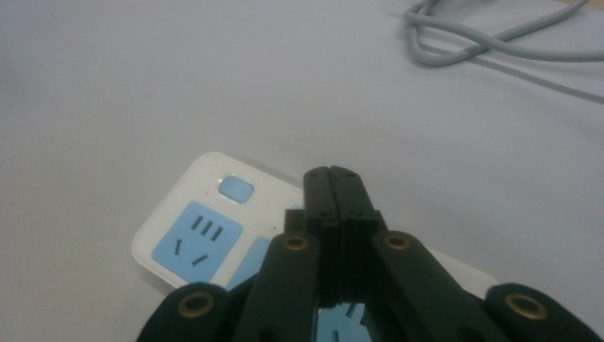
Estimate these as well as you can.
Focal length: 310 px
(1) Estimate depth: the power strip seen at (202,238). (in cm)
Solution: Around 15.1 centimeters.
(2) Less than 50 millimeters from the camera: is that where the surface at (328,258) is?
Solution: nope
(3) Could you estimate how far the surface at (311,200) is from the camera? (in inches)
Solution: Maybe 3.6 inches.
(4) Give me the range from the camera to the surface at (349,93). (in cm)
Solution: Around 23.2 centimeters.
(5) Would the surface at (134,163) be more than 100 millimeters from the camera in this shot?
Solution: yep
